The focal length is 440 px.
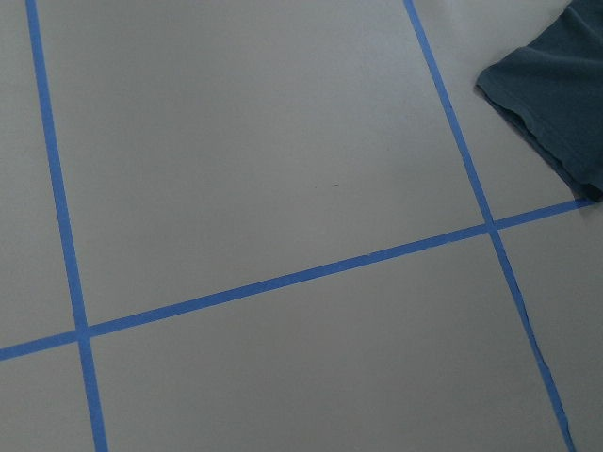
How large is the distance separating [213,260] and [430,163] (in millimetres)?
242

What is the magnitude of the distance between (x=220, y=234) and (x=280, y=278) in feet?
0.231

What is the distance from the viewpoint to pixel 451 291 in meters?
0.428

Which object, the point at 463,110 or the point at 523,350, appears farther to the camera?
the point at 463,110

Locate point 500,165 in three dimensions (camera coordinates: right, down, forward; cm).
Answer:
(21.0, -6.7, 46.4)

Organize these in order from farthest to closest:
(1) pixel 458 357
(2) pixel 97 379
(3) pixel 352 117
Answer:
(3) pixel 352 117
(1) pixel 458 357
(2) pixel 97 379

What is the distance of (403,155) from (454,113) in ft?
0.256

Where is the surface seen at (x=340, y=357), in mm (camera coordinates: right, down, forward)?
(36, 119, 404)

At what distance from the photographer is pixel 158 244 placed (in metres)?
0.409

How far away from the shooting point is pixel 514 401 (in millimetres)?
412

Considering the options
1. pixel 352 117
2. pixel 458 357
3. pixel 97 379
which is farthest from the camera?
pixel 352 117

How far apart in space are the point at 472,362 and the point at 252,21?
41.5 cm

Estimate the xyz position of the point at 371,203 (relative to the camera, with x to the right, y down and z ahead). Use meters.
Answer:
(0.070, -0.025, 0.440)

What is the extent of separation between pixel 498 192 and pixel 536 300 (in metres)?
0.115

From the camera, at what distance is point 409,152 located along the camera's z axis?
0.457 metres

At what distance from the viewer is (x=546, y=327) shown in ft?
1.413

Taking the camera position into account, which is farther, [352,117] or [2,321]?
[352,117]

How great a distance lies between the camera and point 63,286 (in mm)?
392

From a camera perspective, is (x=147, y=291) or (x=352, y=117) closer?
(x=147, y=291)

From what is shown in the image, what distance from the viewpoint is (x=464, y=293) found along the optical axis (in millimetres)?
430

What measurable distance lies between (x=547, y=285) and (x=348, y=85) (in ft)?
0.952

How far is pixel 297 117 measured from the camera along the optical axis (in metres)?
0.452

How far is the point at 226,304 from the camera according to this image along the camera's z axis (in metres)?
0.404
